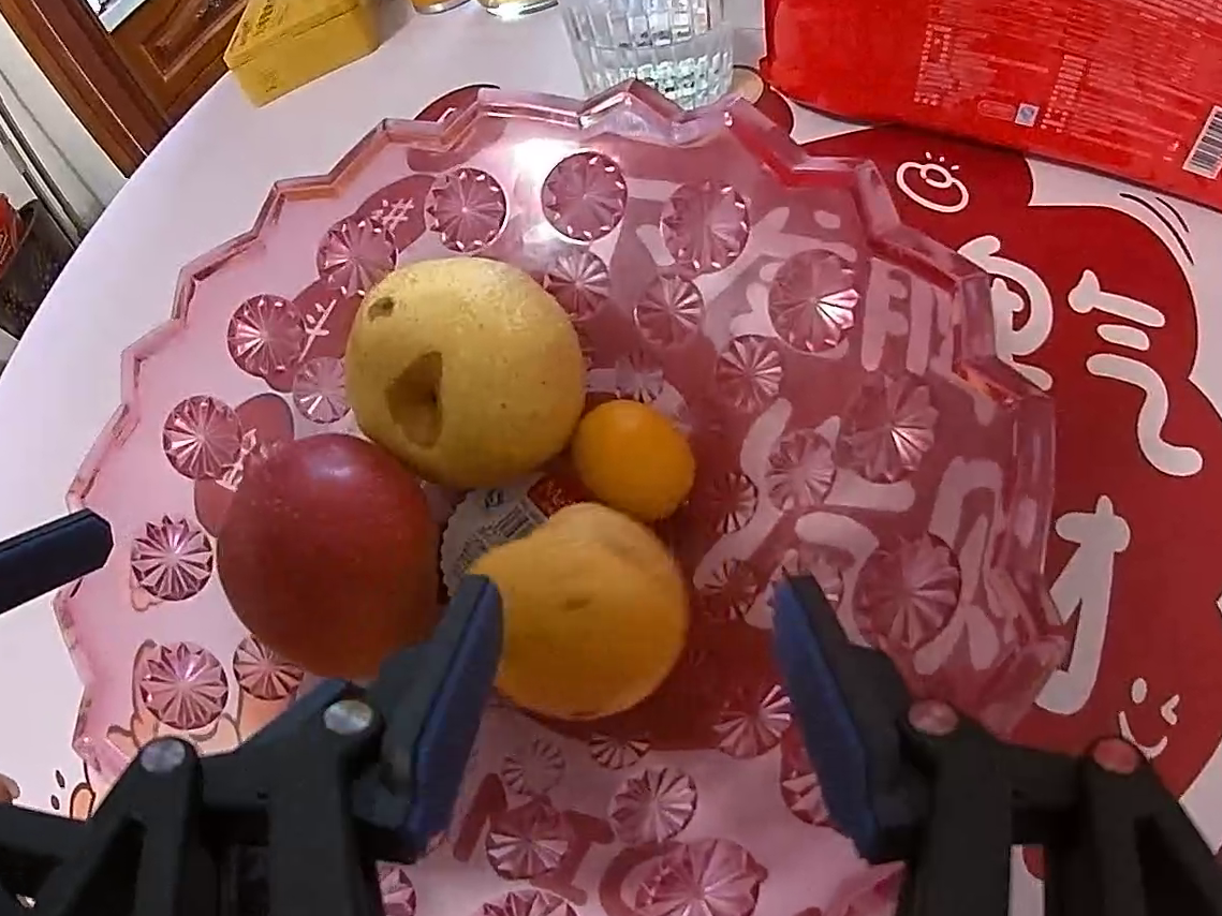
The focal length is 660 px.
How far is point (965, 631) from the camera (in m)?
0.119
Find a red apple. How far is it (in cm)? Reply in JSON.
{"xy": [325, 551], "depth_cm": 14.2}
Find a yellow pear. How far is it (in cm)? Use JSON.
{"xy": [465, 369], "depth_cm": 16.5}
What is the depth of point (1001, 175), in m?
0.249
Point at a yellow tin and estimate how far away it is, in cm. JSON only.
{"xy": [304, 20], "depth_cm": 33.2}
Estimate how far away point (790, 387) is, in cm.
18.8
